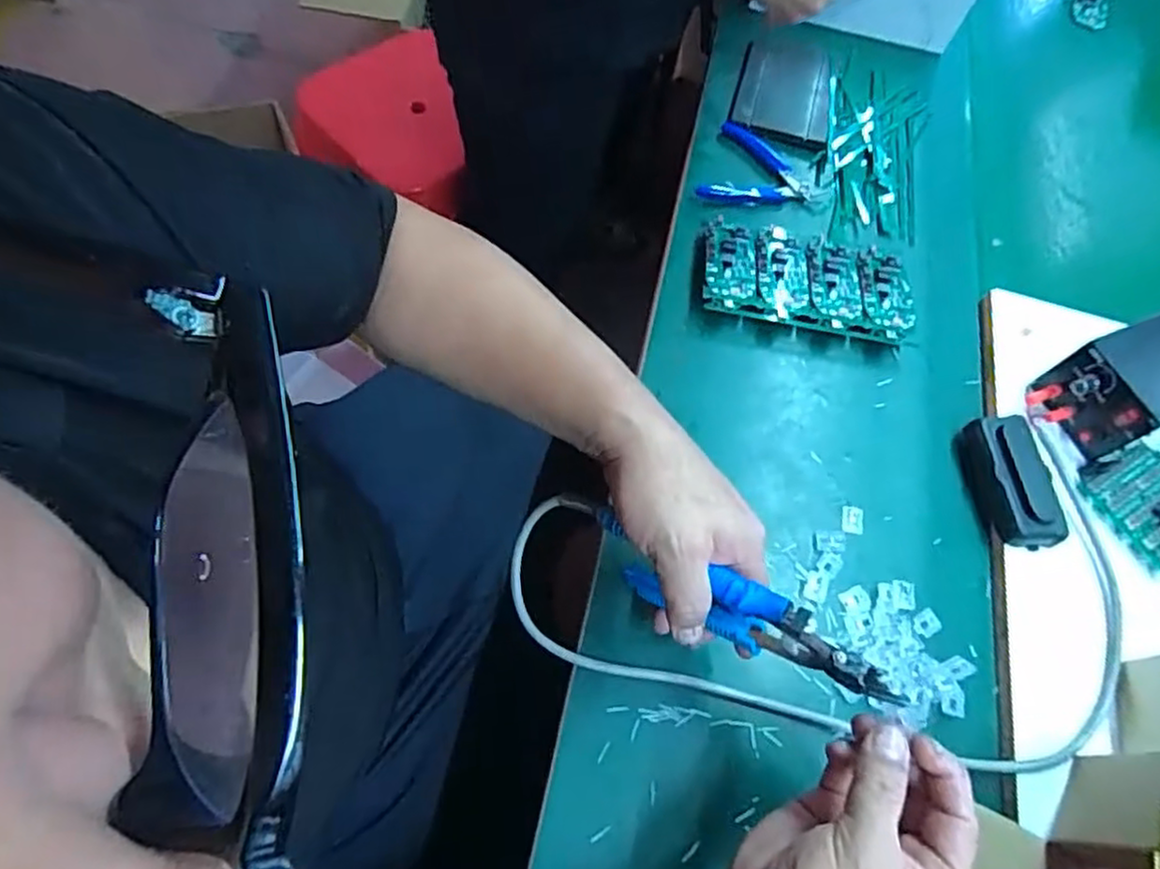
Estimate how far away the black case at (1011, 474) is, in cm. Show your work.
Opposite edges: (983, 418), (1037, 550)
Physical size parallel to the image plane ≈ 11.3 cm
Size in the image = √((1037 − 983)² + (550 − 418)²) = 143 px
Focal length ≈ 680 px
Depth = focal length × physical size ÷ size in the image = 680 × 11.3 ÷ 143 = 53.7 cm
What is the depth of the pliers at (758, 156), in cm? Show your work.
Opposite edges: (695, 190), (809, 190)
Physical size parallel to the image plane ≈ 11.5 cm
Size in the image = 809 − 695 = 114 px
Depth = focal length × physical size ÷ size in the image = 680 × 11.5 ÷ 114 = 68.6 cm
